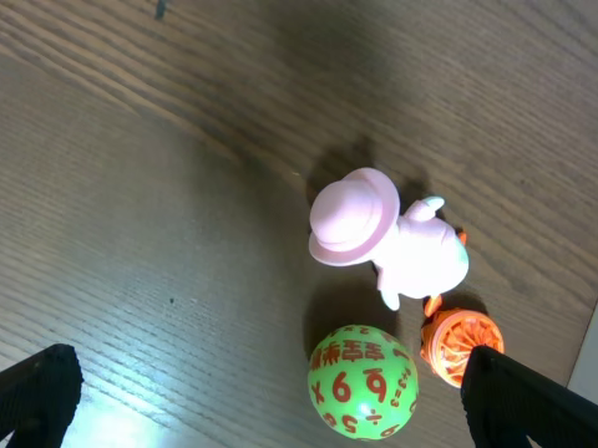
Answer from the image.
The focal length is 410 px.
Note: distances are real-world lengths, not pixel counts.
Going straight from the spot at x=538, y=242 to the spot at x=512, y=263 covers 1.1 inches.
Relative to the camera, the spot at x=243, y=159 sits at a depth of 10.8 inches.
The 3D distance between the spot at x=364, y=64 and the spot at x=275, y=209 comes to 4.9 inches.
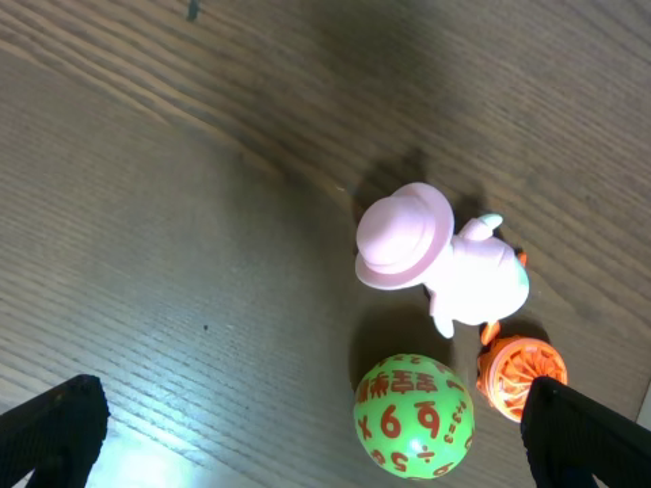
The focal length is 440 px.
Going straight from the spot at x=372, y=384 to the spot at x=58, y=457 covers 7.2 inches.
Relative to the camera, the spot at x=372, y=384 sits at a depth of 9.6 inches.
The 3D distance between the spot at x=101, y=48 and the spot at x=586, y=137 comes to 12.9 inches.
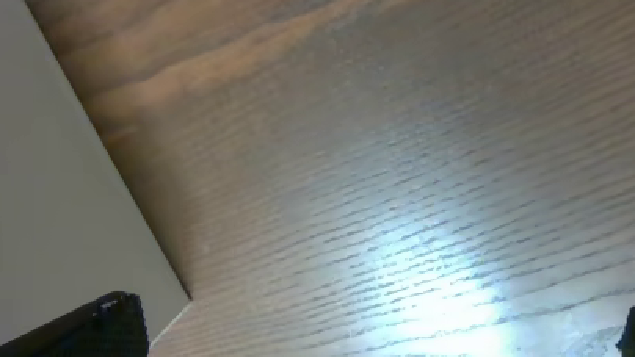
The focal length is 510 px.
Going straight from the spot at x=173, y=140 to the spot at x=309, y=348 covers 5.3 inches.
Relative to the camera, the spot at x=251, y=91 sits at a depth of 9.9 inches.
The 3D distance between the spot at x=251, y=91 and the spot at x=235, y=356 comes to 6.1 inches.
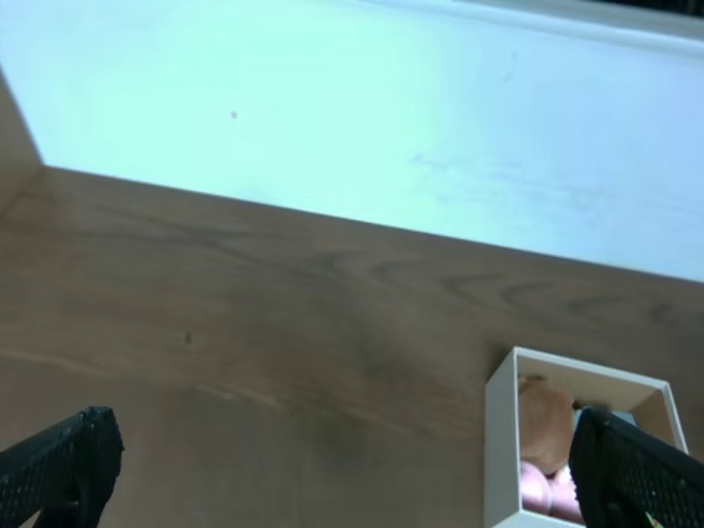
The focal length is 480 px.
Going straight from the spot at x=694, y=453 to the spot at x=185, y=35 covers 33.4 inches.
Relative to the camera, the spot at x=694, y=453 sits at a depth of 24.6 inches.
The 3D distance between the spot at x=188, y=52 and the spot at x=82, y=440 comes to 24.9 inches.
